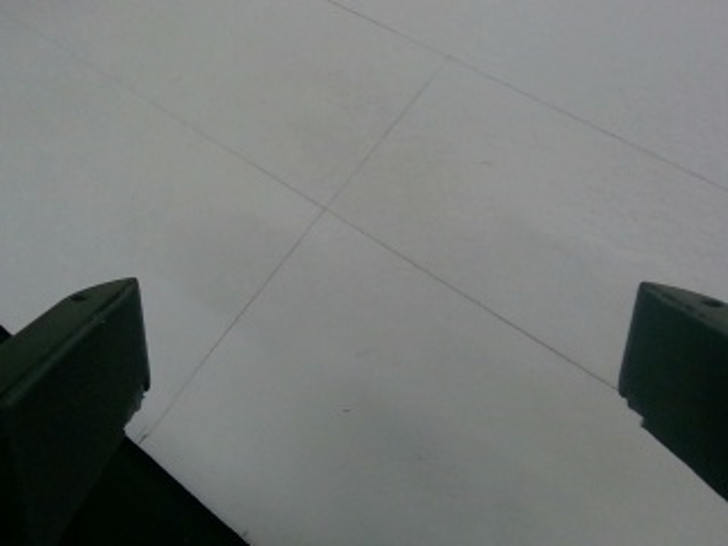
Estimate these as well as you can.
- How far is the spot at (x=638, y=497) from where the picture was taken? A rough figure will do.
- It's 162 mm away.
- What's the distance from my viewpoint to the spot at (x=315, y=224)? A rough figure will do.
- Roughly 196 mm.
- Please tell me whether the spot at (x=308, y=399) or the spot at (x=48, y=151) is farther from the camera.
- The spot at (x=48, y=151) is farther.
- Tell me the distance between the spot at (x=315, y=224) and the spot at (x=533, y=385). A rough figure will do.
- Estimated: 100 mm.
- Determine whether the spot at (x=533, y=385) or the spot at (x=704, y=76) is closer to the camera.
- The spot at (x=533, y=385) is closest.
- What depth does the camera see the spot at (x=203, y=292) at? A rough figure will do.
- 186 mm.
